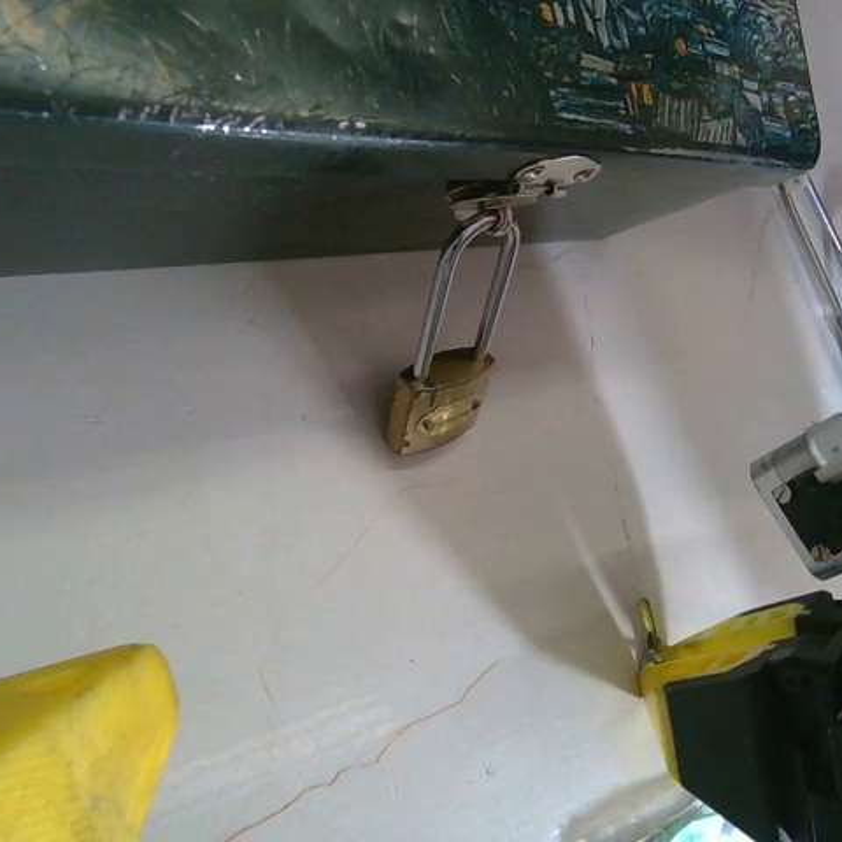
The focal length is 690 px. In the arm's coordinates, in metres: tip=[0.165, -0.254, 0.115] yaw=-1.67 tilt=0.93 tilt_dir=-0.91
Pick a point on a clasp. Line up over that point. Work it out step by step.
Clasp: at (523, 179)
Spot straight below the gripper: (224, 609)
Error right in the picture ≈ 0.027 m
Error up in the picture ≈ 0.090 m
Picture right, in the arm's axes = (cos(yaw), sin(yaw)) = (cos(-1.67), sin(-1.67)) = (-0.099, -0.995)
Picture up, in the arm's axes = (-sin(yaw), cos(yaw)) = (0.995, -0.099)
Move = error right × picture right + error up × picture up = 0.027 × (-0.099, -0.995) + 0.090 × (0.995, -0.099) = (0.087, -0.036) m
New position = tip + move = (0.165, -0.254) + (0.087, -0.036) = (0.252, -0.290) m
Distance to move = √(0.087² + (-0.036)²) = 0.094 m
Lined up to begin with (within 0.02 m)? 0.094 ≥ 0.02, so no
